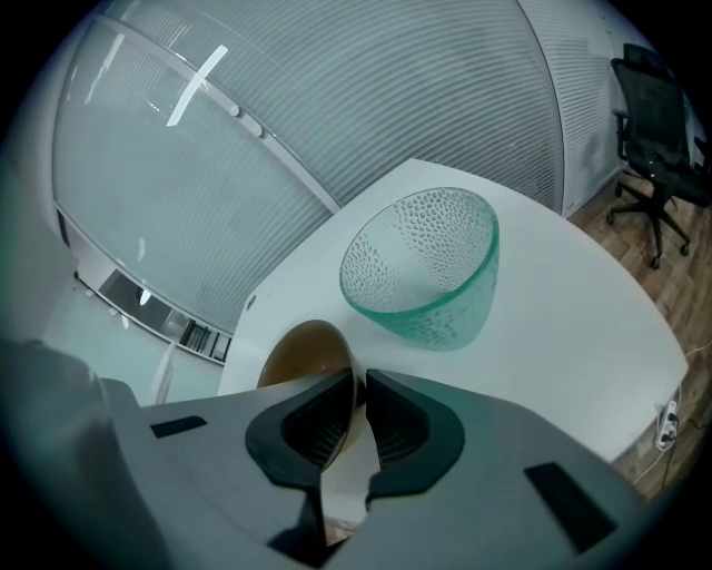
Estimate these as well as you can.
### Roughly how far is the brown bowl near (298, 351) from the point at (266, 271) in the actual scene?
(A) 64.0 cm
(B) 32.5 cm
(A) 64.0 cm

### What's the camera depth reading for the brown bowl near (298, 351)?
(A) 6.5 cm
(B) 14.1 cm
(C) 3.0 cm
(B) 14.1 cm

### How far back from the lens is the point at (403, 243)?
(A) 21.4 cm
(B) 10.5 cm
(B) 10.5 cm

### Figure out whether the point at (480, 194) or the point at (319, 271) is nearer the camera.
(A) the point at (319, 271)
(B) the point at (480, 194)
(B) the point at (480, 194)

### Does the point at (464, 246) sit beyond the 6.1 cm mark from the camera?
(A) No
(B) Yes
(B) Yes

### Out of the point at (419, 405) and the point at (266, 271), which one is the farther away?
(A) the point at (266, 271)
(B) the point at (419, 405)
(A) the point at (266, 271)

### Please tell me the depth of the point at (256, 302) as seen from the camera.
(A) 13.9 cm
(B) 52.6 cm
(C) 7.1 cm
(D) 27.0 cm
(B) 52.6 cm

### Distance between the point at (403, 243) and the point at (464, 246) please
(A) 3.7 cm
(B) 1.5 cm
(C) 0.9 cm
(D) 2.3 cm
(A) 3.7 cm

